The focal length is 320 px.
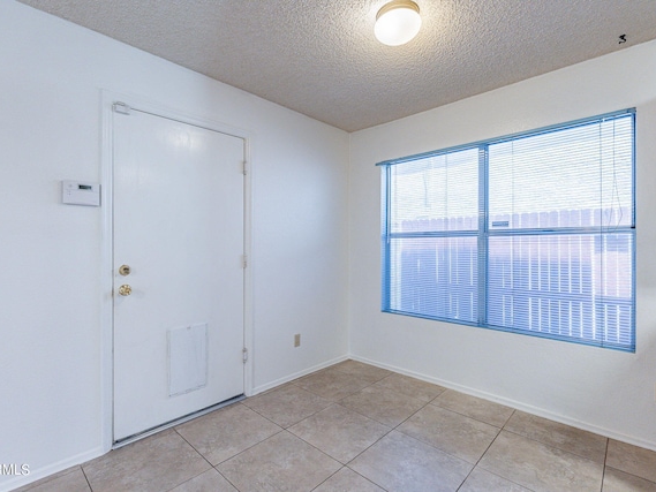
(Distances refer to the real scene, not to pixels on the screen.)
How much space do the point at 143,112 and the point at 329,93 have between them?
142cm

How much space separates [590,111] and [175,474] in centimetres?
343

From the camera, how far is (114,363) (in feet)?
6.29

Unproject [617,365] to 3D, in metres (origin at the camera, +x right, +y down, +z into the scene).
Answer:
(1.87, 0.78, 2.15)

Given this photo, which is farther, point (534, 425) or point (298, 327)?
point (298, 327)

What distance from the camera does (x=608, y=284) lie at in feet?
7.26

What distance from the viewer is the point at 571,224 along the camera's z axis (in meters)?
2.34

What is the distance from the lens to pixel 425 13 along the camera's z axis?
1.77 meters

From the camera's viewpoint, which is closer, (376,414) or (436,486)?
(436,486)

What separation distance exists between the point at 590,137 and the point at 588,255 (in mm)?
809

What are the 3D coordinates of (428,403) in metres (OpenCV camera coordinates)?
(0.79, 1.26, 2.59)

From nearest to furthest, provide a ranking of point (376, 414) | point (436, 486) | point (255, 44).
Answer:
point (436, 486), point (255, 44), point (376, 414)

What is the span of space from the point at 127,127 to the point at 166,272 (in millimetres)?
966

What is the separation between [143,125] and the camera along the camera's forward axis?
6.75ft

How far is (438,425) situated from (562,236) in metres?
1.61

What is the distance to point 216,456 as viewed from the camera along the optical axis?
1.86m

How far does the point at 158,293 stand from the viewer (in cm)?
212

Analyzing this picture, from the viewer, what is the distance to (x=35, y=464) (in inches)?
64.5

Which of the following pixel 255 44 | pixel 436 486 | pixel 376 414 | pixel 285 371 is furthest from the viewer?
pixel 285 371

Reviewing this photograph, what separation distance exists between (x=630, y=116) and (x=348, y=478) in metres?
2.81

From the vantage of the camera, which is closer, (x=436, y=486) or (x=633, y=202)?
(x=436, y=486)

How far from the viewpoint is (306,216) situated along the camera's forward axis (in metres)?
3.16

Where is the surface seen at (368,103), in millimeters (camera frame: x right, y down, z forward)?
(352, -1271, 2867)
